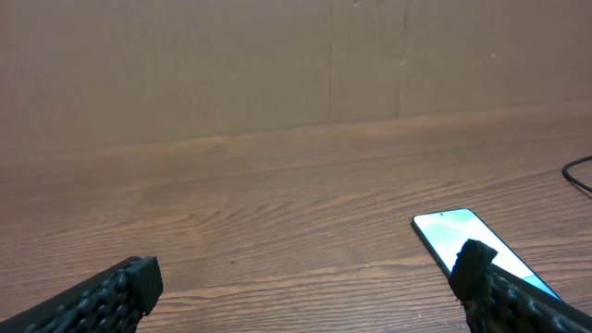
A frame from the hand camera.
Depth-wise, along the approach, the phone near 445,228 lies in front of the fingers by 20.2cm.
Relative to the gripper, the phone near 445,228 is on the right.
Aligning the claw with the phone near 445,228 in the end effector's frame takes 16.7cm to the right and 13.7cm down.
